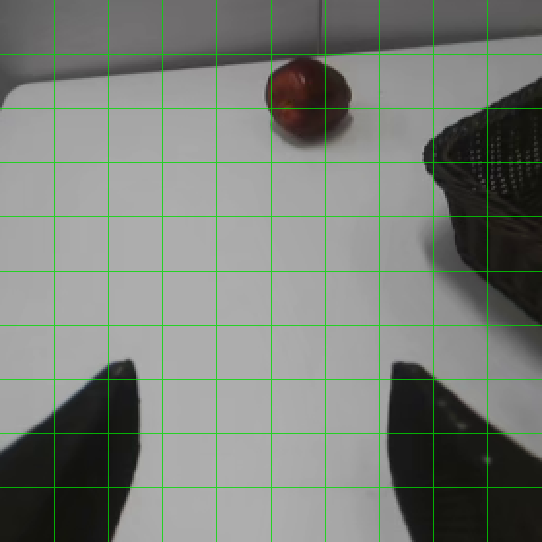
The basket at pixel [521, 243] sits 27.4 centimetres from the gripper's fingertips.
